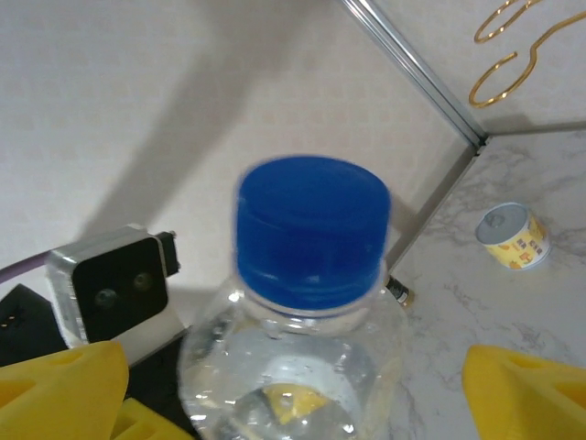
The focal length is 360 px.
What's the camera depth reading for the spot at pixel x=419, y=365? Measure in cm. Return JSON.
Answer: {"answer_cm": 53.8}
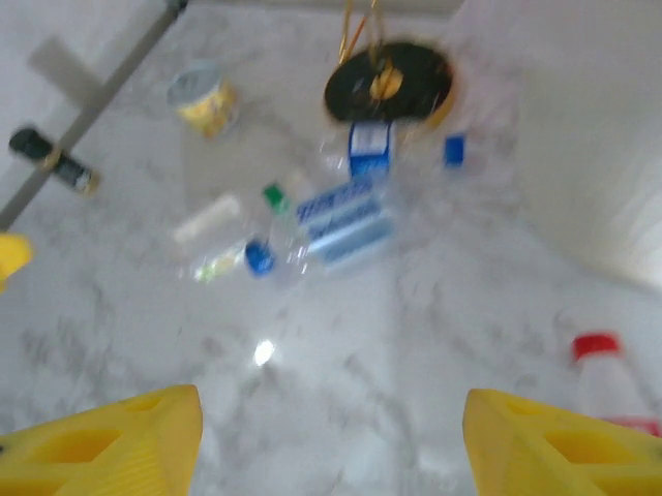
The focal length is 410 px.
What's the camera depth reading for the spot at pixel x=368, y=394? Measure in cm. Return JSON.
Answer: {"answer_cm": 35.0}
